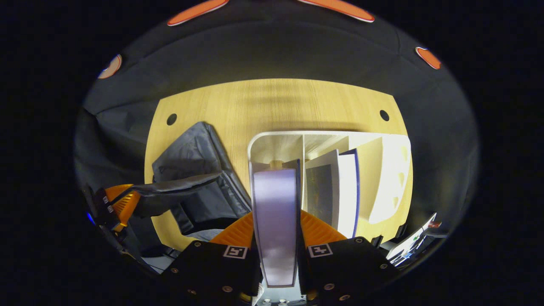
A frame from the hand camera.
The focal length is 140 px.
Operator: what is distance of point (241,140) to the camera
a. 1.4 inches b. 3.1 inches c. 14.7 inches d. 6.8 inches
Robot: c.
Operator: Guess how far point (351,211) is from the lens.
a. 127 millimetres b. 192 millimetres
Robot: a.
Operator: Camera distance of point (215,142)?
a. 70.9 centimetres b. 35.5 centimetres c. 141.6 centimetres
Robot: b.
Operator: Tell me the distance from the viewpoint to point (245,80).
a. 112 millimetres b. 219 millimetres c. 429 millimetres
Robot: c.
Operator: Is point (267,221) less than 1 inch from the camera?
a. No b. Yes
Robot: a.
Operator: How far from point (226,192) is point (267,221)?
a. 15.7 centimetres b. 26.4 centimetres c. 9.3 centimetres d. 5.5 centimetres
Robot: b.
